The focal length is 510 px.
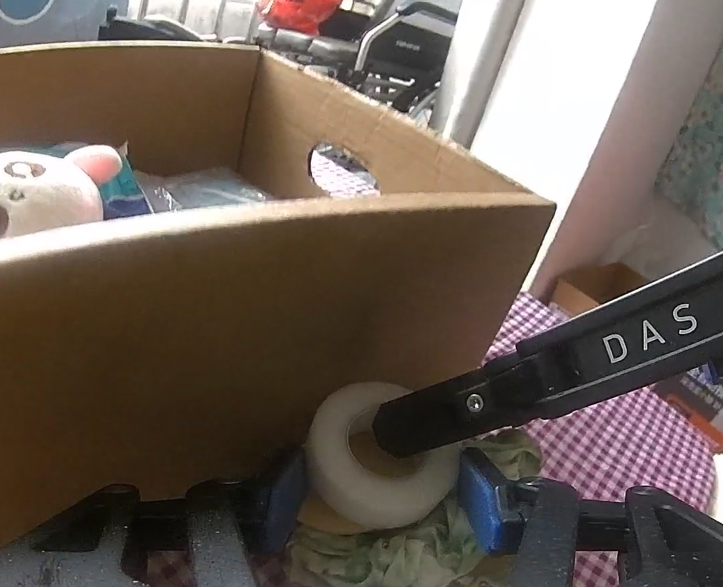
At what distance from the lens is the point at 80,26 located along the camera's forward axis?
1.236m

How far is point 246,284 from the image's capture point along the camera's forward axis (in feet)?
0.393

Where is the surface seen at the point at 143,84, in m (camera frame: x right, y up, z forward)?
(-0.154, 0.151, 0.318)

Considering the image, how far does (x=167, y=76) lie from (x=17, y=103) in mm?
111

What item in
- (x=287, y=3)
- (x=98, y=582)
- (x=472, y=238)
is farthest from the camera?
(x=287, y=3)

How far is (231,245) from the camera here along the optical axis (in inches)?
4.34

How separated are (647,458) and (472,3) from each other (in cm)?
103.9

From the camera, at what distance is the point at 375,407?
0.154 m

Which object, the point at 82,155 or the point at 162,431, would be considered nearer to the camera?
the point at 162,431

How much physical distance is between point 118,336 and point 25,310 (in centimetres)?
2.4

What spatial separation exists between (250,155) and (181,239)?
0.970ft

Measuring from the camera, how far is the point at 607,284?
3.737 feet

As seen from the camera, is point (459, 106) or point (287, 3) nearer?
point (459, 106)

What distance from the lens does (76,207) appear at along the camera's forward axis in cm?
19.6

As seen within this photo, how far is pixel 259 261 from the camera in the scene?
0.118m

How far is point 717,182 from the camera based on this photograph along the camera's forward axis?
1.064 metres

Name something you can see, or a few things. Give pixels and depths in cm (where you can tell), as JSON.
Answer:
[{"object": "white ring-shaped roll", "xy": [382, 469]}, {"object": "cardboard box", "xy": [178, 334], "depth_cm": 11.4}, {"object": "green crumpled cloth", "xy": [401, 559], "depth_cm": 13.0}]

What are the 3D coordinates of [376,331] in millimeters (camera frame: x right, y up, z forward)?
(5, -13, 173)
